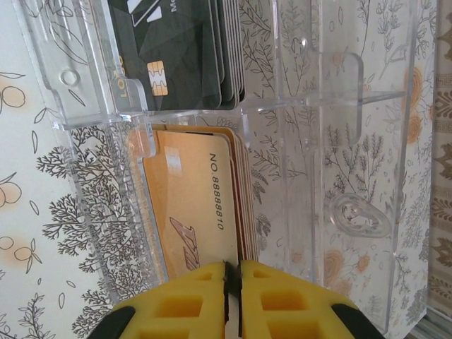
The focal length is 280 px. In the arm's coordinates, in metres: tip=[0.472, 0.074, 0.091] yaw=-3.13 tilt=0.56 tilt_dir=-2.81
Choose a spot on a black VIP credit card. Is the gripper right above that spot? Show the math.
Black VIP credit card: pixel (165, 37)
Spot straight below the gripper: (160, 202)
Error right in the picture ≈ -0.010 m
Error up in the picture ≈ 0.076 m
Picture right, in the arm's axes = (cos(yaw), sin(yaw)) = (cos(-3.13), sin(-3.13)) = (-1.000, -0.012)
Picture up, in the arm's axes = (-sin(yaw), cos(yaw)) = (0.012, -1.000)
Move = error right × picture right + error up × picture up = -0.010 × (-1.000, -0.012) + 0.076 × (0.012, -1.000) = (0.011, -0.076) m
New position = tip + move = (0.472, 0.074) + (0.011, -0.076) = (0.483, -0.002) m
Distance to move = √(0.011² + (-0.076)²) = 0.077 m
Lined up (within 0.02 m)? 0.077 ≥ 0.02, so no
